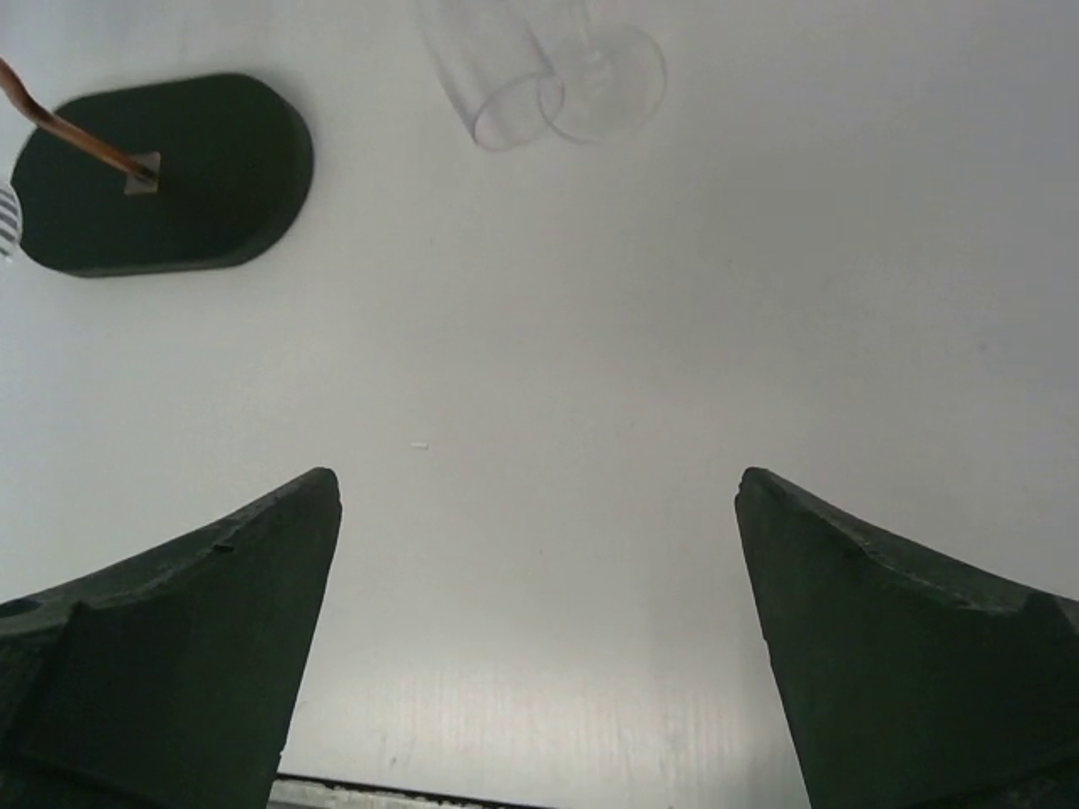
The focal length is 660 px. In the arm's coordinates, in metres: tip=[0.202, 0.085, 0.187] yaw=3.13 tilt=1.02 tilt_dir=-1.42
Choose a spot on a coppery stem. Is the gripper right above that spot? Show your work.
Coppery stem: pixel (54, 125)
Spot straight below the gripper: (631, 475)
Offset right in the picture ≈ -0.293 m
Offset up in the picture ≈ 0.183 m
Picture right, in the arm's axes = (cos(yaw), sin(yaw)) = (cos(3.13), sin(3.13)) = (-1.000, 0.012)
Picture up, in the arm's axes = (-sin(yaw), cos(yaw)) = (-0.012, -1.000)
Move = offset right × picture right + offset up × picture up = -0.293 × (-1.000, 0.012) + 0.183 × (-0.012, -1.000) = (0.291, -0.187) m
Goal = tip + move = (0.202, 0.085) + (0.291, -0.187) = (0.493, -0.102) m
Length of the move = √(0.291² + (-0.187)²) = 0.346 m
Lined up (within 0.02 m)? 0.346 ≥ 0.02, so no
